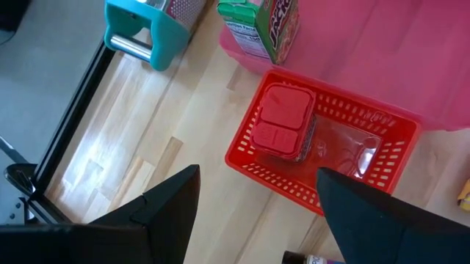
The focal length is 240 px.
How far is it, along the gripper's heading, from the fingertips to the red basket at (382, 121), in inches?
That'd be 4.8 in.
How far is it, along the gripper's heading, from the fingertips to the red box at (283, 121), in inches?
That'd be 4.2 in.
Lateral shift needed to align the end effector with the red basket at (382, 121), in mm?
Close to 129 mm to the right.
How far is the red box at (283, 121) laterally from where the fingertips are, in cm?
That's 3.0 cm to the right.
